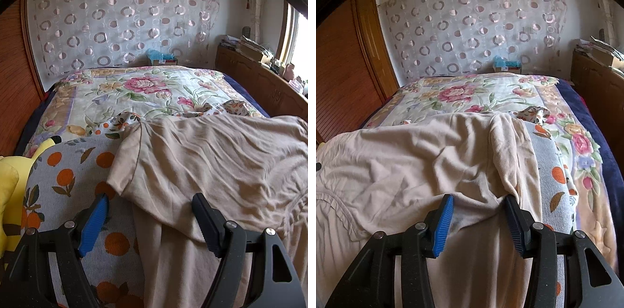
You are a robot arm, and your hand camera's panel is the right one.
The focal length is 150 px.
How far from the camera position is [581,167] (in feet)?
1.526

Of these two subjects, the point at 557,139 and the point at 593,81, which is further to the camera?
the point at 593,81

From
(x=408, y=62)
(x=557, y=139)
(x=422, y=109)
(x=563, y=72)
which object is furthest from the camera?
(x=408, y=62)

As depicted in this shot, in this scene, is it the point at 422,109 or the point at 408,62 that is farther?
the point at 408,62

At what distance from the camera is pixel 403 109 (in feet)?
3.078

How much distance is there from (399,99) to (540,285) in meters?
1.266

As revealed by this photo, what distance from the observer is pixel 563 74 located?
4.674 ft

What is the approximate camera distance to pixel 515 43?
1334 millimetres

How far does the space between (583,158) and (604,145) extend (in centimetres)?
19.9

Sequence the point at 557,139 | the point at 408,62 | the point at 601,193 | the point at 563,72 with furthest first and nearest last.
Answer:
the point at 408,62
the point at 563,72
the point at 557,139
the point at 601,193

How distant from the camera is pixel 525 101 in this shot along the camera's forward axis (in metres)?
0.816

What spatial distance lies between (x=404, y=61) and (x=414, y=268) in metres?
2.246

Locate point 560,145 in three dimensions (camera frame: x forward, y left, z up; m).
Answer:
(0.547, -0.373, 0.041)

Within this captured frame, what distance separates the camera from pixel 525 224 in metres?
0.078

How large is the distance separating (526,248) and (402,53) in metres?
2.249

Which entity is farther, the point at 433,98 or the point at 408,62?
the point at 408,62

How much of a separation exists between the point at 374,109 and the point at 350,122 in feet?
0.838

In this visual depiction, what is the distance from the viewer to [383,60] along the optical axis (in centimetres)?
146.5

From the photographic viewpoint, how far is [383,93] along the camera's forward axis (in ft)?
3.516

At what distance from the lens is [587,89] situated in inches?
43.03

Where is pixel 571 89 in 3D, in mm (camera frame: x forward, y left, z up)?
(888, -763, 517)

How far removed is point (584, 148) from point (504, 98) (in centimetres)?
54.7

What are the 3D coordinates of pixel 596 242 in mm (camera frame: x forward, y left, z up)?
(281, -390, -265)
